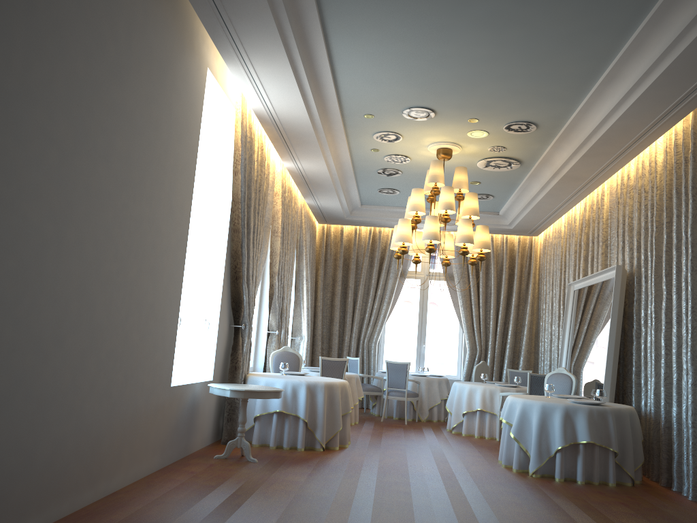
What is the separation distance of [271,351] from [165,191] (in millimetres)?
5080

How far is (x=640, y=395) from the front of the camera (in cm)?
775

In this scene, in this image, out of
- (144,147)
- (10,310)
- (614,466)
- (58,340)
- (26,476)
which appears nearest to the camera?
(10,310)

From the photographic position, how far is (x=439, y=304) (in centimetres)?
2028

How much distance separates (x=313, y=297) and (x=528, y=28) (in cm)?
870

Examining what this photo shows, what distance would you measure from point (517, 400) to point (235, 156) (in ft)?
14.8

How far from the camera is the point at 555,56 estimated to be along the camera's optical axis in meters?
6.09

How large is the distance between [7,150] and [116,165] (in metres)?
1.23

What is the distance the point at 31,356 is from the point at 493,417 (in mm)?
7763

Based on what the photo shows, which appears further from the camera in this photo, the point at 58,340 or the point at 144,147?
the point at 144,147

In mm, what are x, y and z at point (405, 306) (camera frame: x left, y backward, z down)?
(-1916, -20353, 1526)

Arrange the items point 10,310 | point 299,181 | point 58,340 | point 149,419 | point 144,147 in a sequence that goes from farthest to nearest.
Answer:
point 299,181 → point 149,419 → point 144,147 → point 58,340 → point 10,310

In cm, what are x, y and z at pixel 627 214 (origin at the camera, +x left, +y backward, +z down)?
(-390, -842, -66)

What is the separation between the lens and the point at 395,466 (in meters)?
6.72

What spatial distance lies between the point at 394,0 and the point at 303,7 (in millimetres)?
825

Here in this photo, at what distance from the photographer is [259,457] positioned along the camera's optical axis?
263 inches

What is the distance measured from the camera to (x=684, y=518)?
5327 mm

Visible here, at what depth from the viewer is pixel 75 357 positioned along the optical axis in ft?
13.3

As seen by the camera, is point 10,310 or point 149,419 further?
point 149,419

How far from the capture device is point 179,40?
5.51 meters

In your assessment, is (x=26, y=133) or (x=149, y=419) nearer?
(x=26, y=133)

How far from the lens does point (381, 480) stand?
5956 mm

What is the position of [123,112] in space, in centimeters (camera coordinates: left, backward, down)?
(168, -452, -112)
